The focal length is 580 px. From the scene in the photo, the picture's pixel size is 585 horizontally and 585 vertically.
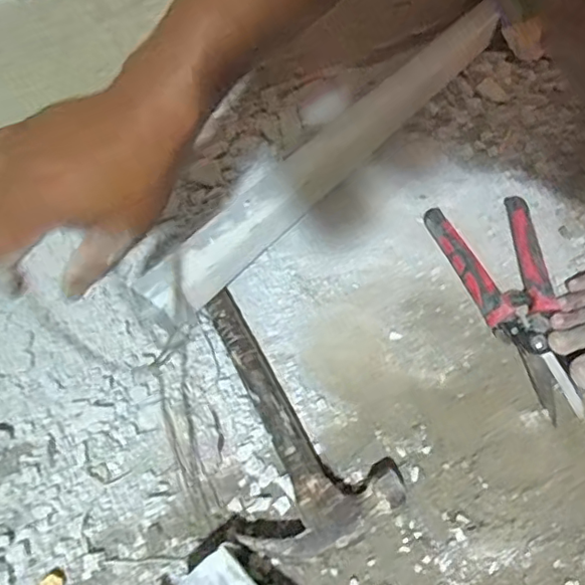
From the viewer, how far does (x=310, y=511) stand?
375mm

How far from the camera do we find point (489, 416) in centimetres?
42.1

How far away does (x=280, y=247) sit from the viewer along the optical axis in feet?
1.747

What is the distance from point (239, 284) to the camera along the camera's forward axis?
0.520 meters

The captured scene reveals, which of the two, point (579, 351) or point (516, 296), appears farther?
point (516, 296)

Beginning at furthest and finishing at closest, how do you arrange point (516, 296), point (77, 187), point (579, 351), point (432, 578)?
point (516, 296) → point (579, 351) → point (432, 578) → point (77, 187)

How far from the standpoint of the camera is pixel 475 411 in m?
0.425

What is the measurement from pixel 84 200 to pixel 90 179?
0.036 ft

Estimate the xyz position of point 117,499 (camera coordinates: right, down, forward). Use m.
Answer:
(-0.114, 0.138, 0.418)

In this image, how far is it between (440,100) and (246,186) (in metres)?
0.254

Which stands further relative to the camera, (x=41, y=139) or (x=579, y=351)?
(x=579, y=351)

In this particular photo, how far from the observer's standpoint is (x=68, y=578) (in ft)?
1.281

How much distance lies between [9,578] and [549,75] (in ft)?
2.393

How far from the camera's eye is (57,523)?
0.412 metres

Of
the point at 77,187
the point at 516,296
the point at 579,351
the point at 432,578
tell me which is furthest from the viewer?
the point at 516,296

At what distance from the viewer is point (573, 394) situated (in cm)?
41.3

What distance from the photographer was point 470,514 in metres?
0.380

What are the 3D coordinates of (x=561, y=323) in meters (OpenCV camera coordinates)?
(0.220, 0.025, 0.447)

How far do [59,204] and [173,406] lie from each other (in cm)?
20.4

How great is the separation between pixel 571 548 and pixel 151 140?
353 mm

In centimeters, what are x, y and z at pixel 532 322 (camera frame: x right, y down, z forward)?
(20.0, 2.5, 45.9)

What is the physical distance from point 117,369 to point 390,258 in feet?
0.809

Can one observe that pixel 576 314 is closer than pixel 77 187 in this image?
No
